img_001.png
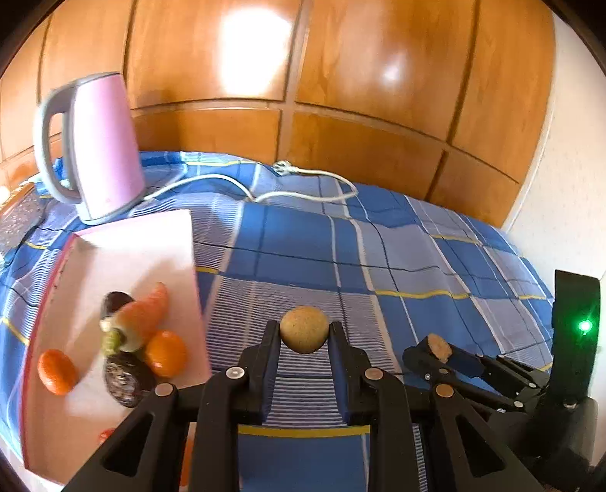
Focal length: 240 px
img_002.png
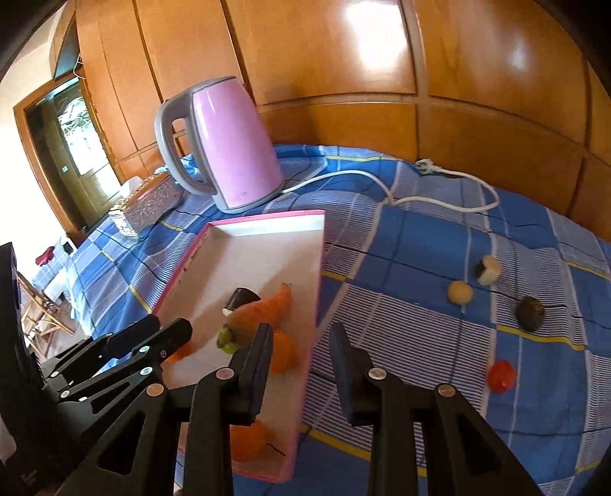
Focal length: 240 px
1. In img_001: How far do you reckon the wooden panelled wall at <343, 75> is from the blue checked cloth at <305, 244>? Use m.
I'd say 0.359 metres.
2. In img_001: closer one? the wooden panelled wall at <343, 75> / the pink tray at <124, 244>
The pink tray, I think.
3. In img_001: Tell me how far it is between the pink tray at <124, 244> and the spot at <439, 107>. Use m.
I get 0.658 metres.
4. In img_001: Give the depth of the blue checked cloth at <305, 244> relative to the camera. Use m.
Close to 0.317 metres.
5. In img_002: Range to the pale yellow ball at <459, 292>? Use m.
Around 0.199 metres.
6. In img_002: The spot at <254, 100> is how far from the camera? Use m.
Close to 0.461 metres.
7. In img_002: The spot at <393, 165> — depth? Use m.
Estimated at 0.398 metres.
